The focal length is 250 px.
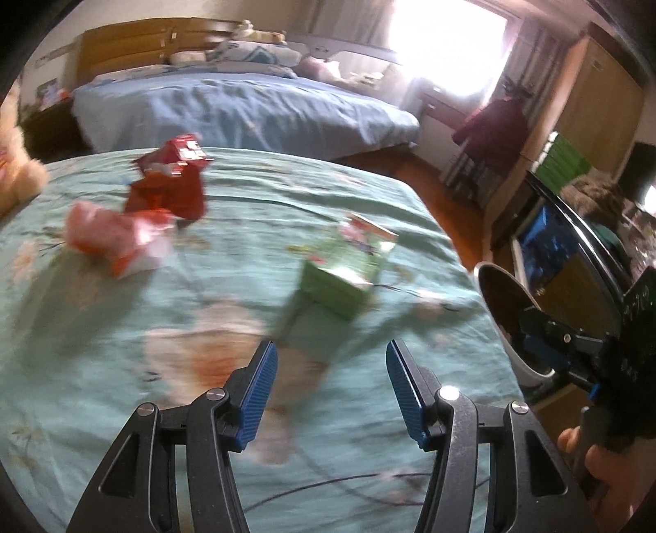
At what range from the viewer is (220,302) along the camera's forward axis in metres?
0.16

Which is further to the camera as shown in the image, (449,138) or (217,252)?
(449,138)

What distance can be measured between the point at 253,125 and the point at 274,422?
1.803ft

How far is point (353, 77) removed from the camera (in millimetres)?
1560

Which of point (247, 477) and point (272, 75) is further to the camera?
point (272, 75)

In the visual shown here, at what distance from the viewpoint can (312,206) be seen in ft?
0.89

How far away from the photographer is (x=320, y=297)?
183 millimetres

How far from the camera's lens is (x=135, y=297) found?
0.465 feet

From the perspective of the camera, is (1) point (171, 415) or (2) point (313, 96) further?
(2) point (313, 96)

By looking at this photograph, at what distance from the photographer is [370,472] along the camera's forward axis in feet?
0.38

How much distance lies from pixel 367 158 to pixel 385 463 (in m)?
1.22

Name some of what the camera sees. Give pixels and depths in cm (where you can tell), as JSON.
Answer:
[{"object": "pink-white wrapper", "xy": [119, 236], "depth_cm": 12.6}, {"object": "blue bed", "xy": [238, 110], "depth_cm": 41.4}, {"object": "teal bedspread", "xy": [229, 229], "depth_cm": 21.4}, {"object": "green carton", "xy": [346, 266], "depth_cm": 17.7}, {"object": "dark glass cabinet", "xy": [574, 262]}, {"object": "red wrapper", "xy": [170, 183], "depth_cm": 17.5}]

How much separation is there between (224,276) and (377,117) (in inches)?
44.03

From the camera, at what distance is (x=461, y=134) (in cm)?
160.7

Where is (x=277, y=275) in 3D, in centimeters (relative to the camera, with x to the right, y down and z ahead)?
(-4.2, -0.6, 19.6)

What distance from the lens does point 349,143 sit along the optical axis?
0.84 m

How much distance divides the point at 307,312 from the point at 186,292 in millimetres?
90

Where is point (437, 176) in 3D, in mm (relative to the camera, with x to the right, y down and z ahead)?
(1063, -1066, 2256)
